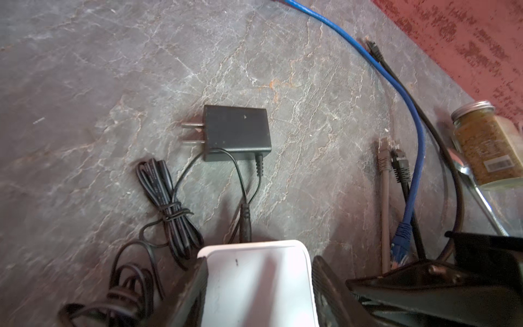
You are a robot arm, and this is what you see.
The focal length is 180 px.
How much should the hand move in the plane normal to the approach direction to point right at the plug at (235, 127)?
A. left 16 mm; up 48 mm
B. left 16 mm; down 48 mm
A
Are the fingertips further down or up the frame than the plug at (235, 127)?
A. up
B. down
B
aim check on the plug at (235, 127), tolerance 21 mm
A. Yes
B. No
B
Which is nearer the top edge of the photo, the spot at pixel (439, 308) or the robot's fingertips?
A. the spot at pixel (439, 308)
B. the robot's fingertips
B
